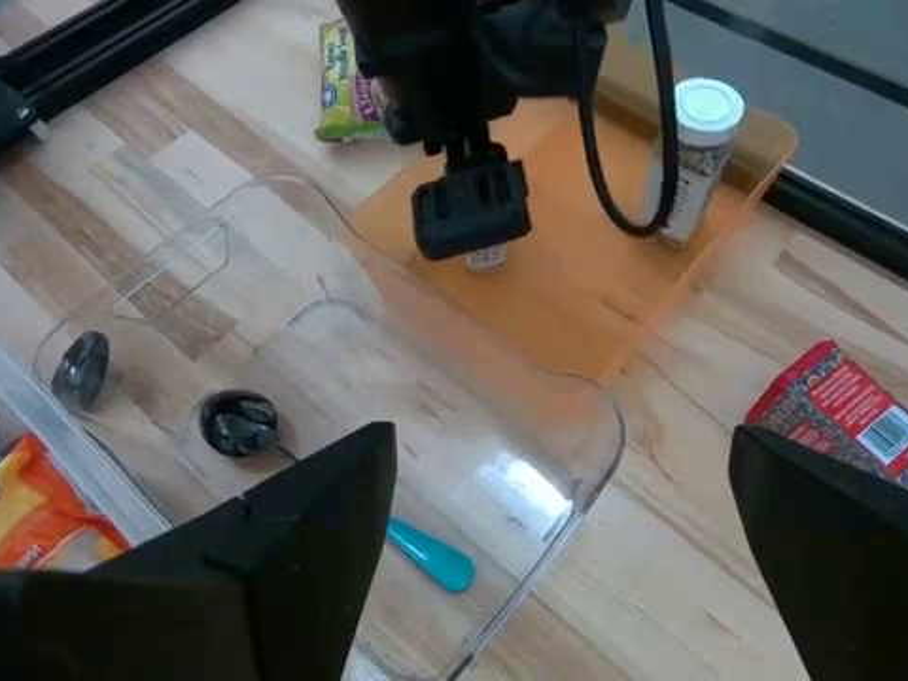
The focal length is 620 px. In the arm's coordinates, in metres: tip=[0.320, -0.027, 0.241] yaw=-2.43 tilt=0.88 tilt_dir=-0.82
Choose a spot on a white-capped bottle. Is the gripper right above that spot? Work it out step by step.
White-capped bottle: pixel (697, 156)
Spot straight below the gripper: (550, 613)
Gap right in the image ≈ 0.094 m
Gap up in the image ≈ 0.244 m
Image right, in the arm's axes = (cos(yaw), sin(yaw)) = (cos(-2.43), sin(-2.43)) = (-0.757, -0.653)
Image up, in the arm's axes = (-sin(yaw), cos(yaw)) = (0.653, -0.757)
Move = gap right × image right + gap up × image up = 0.094 × (-0.757, -0.653) + 0.244 × (0.653, -0.757) = (0.088, -0.246) m
Goal = tip + move = (0.320, -0.027) + (0.088, -0.246) = (0.408, -0.273) m
Length of the move = √(0.088² + (-0.246)²) = 0.261 m
Lined up (within 0.02 m)? 0.261 ≥ 0.02, so no
